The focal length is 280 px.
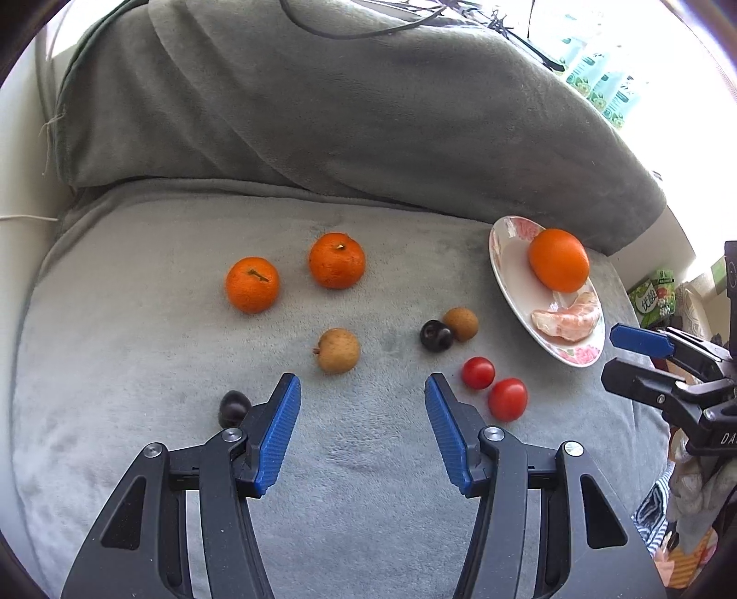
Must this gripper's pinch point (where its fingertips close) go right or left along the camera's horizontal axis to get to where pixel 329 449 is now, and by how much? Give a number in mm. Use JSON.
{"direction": "left", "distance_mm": 20}

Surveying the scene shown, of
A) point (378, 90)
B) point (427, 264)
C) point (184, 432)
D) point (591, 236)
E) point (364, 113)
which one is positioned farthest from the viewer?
point (591, 236)

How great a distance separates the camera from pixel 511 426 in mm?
188

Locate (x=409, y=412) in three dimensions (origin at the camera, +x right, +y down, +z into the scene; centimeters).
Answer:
(3.2, 7.1, 17.9)

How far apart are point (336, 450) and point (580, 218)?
42.2 centimetres

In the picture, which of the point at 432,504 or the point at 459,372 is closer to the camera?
the point at 432,504

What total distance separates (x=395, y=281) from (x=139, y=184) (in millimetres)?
271

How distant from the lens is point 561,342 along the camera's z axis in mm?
229

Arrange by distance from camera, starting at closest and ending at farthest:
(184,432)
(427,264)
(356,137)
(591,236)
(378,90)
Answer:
(184,432), (378,90), (356,137), (427,264), (591,236)

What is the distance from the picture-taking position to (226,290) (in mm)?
170

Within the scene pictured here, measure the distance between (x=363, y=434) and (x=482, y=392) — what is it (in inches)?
3.87

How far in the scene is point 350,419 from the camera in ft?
0.552

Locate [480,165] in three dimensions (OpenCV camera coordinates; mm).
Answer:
(111, -133, 226)

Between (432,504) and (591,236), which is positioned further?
(591,236)

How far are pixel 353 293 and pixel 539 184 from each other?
9.84 inches

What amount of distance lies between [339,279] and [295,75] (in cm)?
15.2

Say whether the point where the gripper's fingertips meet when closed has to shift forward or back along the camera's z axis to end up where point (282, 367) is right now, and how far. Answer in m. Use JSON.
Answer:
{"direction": "forward", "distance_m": 0.043}

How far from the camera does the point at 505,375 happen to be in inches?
8.27

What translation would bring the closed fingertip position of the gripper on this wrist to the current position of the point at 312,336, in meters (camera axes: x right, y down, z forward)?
(-0.033, -0.015, 0.058)

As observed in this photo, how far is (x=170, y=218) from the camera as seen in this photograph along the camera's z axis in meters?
0.203

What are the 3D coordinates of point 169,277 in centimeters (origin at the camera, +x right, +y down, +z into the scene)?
(-14.7, -2.2, 17.9)

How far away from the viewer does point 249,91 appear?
0.150 meters

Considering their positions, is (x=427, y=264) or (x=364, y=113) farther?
(x=427, y=264)

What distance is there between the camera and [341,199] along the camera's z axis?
10.34 inches

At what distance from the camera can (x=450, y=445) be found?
0.260 feet

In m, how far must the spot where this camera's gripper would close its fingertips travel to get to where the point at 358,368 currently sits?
0.056

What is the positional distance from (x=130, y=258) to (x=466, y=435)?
260 mm
